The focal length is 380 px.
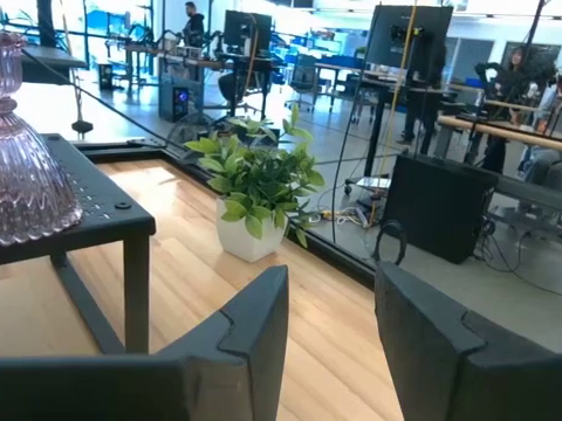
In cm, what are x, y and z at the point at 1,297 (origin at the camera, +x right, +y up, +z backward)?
(-25.2, -7.9, -35.0)

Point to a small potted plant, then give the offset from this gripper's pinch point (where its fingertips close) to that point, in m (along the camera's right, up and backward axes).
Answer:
[259,176], offset (-0.039, 0.057, -0.307)

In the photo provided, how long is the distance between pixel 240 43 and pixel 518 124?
121.06 inches

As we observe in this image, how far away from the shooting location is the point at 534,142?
2.001m

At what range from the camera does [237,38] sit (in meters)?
4.314

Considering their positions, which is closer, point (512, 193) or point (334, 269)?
point (334, 269)

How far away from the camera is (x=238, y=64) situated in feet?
14.494

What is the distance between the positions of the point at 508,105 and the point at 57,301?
2866 millimetres

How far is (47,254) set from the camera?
193 millimetres

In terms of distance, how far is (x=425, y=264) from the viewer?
2.312m

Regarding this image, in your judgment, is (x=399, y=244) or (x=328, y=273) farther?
(x=399, y=244)

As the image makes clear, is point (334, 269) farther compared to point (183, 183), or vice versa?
point (183, 183)

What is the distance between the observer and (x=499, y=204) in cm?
274.7

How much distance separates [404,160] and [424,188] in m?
0.211

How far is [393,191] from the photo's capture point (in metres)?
2.389

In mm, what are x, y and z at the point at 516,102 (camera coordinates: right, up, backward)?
(1649, 757, -2543)

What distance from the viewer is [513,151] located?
8.322 feet

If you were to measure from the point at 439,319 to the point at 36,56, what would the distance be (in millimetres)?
1164
